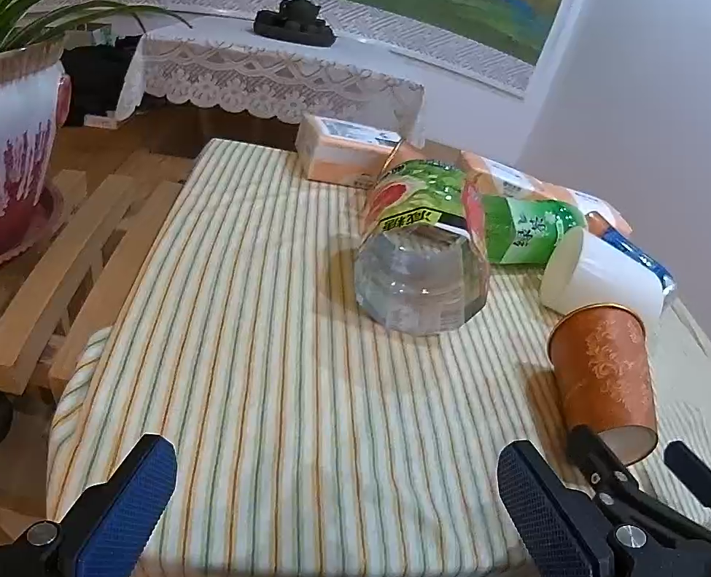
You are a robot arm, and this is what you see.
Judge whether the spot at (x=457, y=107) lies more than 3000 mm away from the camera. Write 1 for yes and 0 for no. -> 0
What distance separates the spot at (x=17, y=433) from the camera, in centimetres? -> Maybe 46.9 cm.
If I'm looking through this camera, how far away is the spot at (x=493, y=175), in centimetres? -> It's about 46.3 cm away.
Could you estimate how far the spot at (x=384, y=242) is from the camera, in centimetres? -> Close to 24.5 cm.
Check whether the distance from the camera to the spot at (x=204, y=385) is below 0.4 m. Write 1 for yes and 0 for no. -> 1
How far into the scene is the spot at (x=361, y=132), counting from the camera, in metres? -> 0.441 m.
